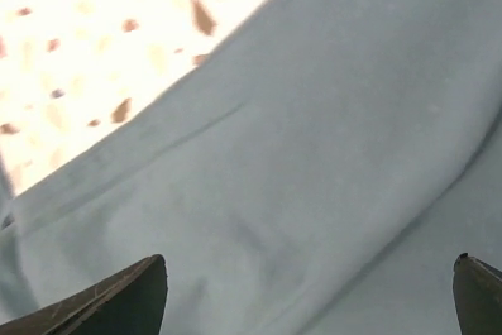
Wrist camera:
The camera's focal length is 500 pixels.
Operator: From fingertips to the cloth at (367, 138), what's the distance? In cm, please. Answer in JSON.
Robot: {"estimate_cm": 11.5}
